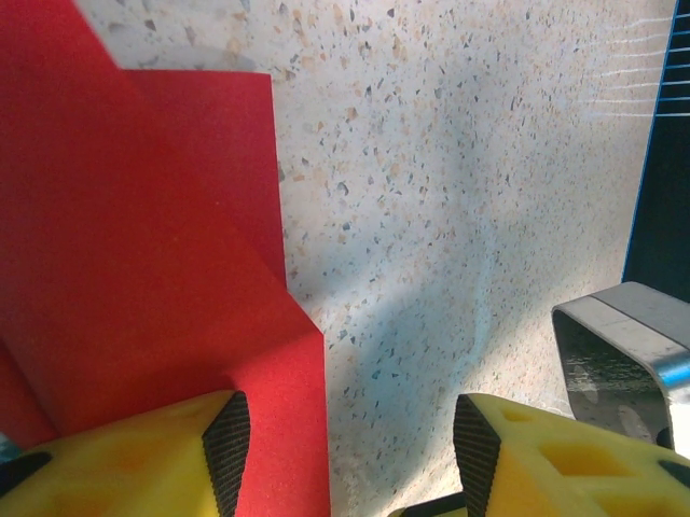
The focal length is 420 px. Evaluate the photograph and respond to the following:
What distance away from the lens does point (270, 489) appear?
0.355 feet

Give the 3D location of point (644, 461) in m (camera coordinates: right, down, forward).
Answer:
(0.045, 0.030, 0.062)

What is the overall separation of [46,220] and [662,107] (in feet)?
2.161

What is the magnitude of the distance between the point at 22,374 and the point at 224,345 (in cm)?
3.5

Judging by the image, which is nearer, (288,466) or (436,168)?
(288,466)

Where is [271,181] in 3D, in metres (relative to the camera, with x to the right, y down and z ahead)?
(-0.016, -0.017, 0.092)

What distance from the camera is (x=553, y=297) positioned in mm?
290

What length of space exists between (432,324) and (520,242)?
0.287ft

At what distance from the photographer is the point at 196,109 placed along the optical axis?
76 millimetres

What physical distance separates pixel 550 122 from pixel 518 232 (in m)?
0.063

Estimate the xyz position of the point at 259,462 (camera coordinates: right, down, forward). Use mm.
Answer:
(-21, 51, 103)

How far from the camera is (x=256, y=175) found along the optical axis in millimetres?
88

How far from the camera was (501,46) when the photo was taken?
0.164 m

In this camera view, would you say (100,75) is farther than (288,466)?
No

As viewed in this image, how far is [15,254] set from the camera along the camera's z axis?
0.060 m

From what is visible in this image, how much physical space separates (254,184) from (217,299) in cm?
2.5

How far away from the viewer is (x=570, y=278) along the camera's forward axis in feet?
1.039

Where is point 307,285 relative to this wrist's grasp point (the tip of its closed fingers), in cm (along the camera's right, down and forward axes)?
(-1.1, -2.7, 1.6)

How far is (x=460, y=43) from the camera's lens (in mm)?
141

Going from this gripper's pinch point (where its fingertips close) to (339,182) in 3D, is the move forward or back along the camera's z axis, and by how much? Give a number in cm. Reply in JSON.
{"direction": "forward", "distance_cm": 1.7}

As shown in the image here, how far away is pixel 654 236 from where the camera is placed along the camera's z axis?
52.6cm

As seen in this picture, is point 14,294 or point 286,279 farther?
point 286,279

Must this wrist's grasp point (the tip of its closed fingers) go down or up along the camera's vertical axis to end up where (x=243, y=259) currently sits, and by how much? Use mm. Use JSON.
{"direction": "up", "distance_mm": 34}

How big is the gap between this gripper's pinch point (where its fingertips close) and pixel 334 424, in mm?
40

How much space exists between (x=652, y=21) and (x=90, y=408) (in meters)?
0.490

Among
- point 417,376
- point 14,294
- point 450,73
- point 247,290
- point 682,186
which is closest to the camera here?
point 14,294

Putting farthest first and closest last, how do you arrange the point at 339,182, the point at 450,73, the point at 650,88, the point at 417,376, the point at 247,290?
the point at 650,88 > the point at 417,376 > the point at 450,73 > the point at 339,182 > the point at 247,290
